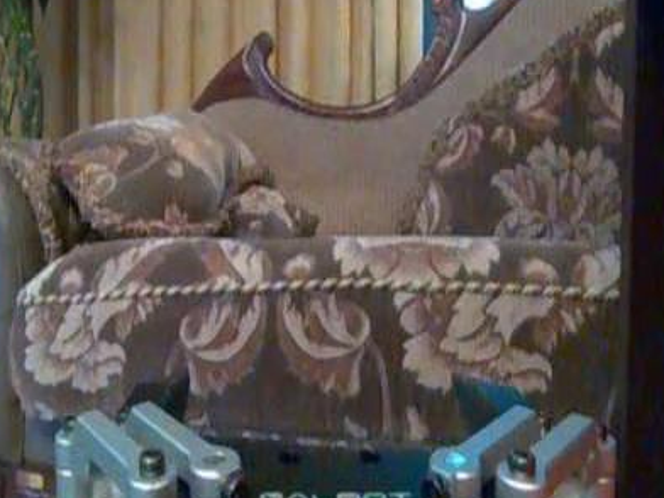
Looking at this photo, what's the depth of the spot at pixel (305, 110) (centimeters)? roughly 176.4 cm
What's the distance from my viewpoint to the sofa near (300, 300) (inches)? roughly 31.0 in
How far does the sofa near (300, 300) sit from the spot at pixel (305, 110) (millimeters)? roughly 1051 mm
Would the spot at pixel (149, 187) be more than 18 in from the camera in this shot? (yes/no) yes
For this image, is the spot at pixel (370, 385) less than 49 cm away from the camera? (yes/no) no
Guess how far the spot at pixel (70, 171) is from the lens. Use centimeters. roughly 99.4 cm
